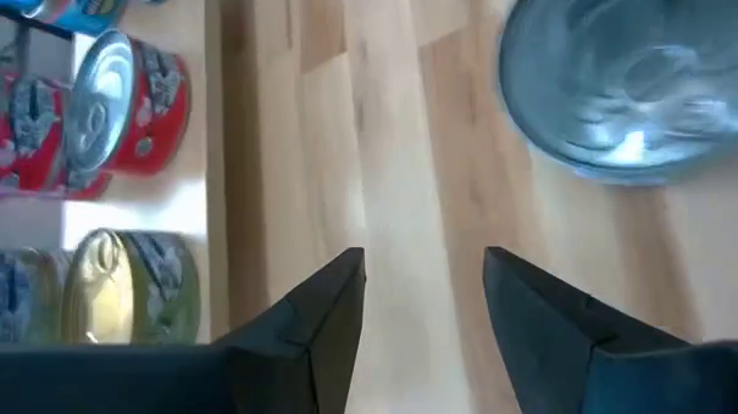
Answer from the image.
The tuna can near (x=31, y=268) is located 268 mm from the end effector's fingertips.
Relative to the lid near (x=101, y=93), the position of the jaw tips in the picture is lower.
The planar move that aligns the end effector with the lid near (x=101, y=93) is 183 mm left and 35 mm up.
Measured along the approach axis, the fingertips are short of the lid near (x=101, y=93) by 141 mm.
